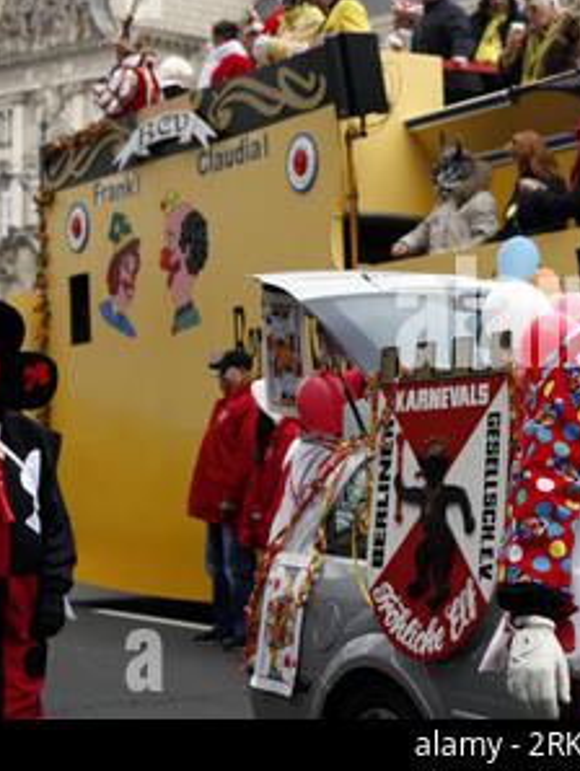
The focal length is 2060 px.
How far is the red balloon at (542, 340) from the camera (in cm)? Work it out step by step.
Edges: (554, 311), (525, 370)
Physical size ≈ 18.4 cm
Size in the image = √((554 − 525)² + (370 − 311)²) = 66 px
Distance = focal length × physical size ÷ size in the image = 2060 × 18.4 ÷ 66 = 574.3 cm
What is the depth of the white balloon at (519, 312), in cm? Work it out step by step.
Edges: (481, 307), (550, 307)
Physical size ≈ 23.4 cm
Size in the image = 550 − 481 = 69 px
Distance = focal length × physical size ÷ size in the image = 2060 × 23.4 ÷ 69 = 698.6 cm
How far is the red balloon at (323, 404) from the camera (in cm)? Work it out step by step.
Edges: (321, 372), (321, 436)
Physical size ≈ 27.6 cm
Size in the image = 436 − 372 = 64 px
Distance = focal length × physical size ÷ size in the image = 2060 × 27.6 ÷ 64 = 888.4 cm
